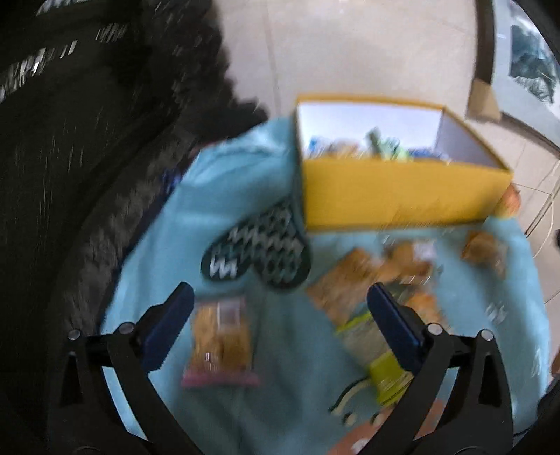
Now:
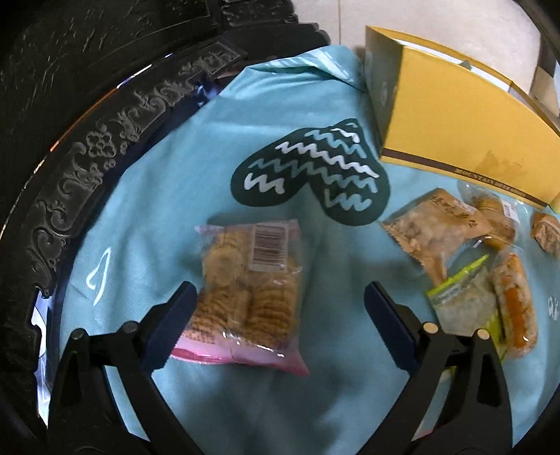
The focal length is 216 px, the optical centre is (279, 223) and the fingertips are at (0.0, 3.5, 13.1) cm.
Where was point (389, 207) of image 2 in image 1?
[310, 273]
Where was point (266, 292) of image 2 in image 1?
[229, 342]
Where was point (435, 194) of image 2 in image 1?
[350, 255]
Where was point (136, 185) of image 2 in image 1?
[135, 276]
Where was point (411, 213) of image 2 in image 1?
[324, 278]
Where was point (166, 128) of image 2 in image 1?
[146, 223]
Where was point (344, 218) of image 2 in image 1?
[277, 288]
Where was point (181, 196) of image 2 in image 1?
[168, 280]
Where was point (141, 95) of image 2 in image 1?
[122, 198]
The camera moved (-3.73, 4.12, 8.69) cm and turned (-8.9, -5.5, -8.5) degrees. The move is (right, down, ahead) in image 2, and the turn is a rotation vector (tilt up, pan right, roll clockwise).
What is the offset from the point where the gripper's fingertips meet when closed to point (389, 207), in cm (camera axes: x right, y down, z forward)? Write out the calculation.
Same point in image 1: (310, 273)
Lens distortion: too large to triangulate
Depth by eye ~ 16.5 cm
Right of the camera ~ 9.3 cm
Down from the camera ~ -1.4 cm
Offset = (right, down, depth) - fingertips = (9.3, -1.4, 16.5) - (0.0, 3.5, 13.1) = (9.3, -4.9, 3.4) cm
Is that point where the fingertips would close? no
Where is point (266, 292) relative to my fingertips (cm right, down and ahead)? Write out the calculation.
Same point in image 1: (229, 342)
Lens distortion: too large to triangulate
Depth by eye ~ 10.6 cm
Right of the camera = (x - centre x) * depth / focal length = (266 - 279) * 10.6 / 216 = -0.6 cm
Down from the camera = (y - centre y) * depth / focal length = (292 - 223) * 10.6 / 216 = 3.4 cm
Offset = (right, down, depth) - fingertips = (-0.6, 3.4, 10.6) - (0.0, 3.5, 13.1) = (-0.6, -0.1, -2.5) cm
Is that point where the fingertips would close? yes
